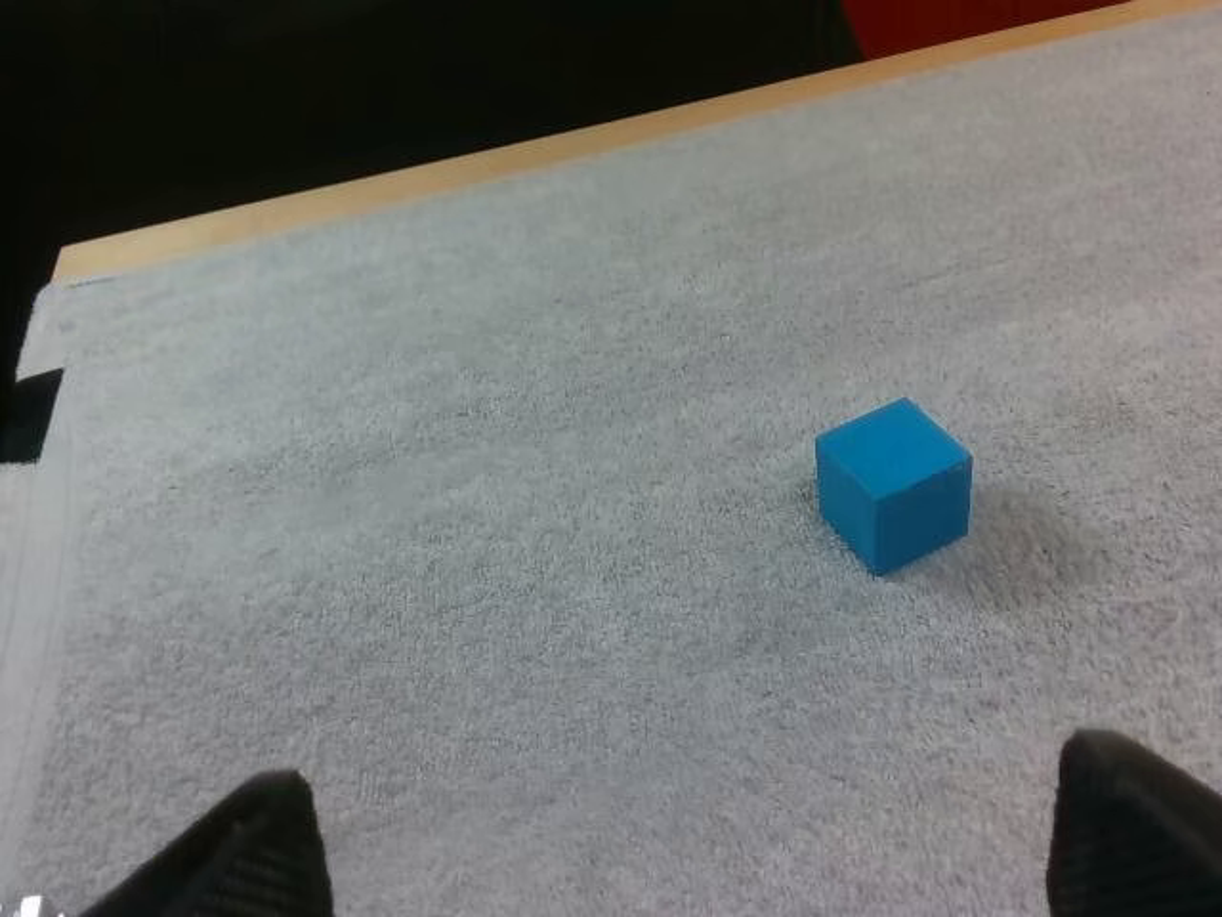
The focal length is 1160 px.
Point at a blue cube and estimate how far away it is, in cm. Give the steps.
Position in the image: (892, 476)
Edges: (826, 517), (965, 450)
Span in pixels = √((965 - 826)² + (517 - 450)²) = 154 px
Actual span ≈ 5.8 cm
Depth = focal length · actual span / span in pixels = 1160 · 5.8 / 154 = 43.7 cm
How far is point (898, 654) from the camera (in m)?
0.393
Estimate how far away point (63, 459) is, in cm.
53.9
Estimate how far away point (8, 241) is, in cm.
94.1
